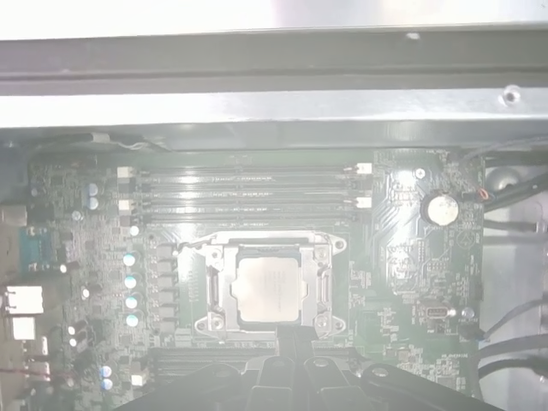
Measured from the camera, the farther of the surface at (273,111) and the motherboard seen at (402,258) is the motherboard seen at (402,258).
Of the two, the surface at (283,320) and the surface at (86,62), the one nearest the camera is the surface at (86,62).
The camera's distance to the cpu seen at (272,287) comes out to 0.223 m.
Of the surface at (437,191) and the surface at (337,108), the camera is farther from the surface at (437,191).
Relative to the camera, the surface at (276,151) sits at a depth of 0.216 m.
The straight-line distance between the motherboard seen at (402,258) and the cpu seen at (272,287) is 0.090 m.
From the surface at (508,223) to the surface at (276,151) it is 0.174 m.
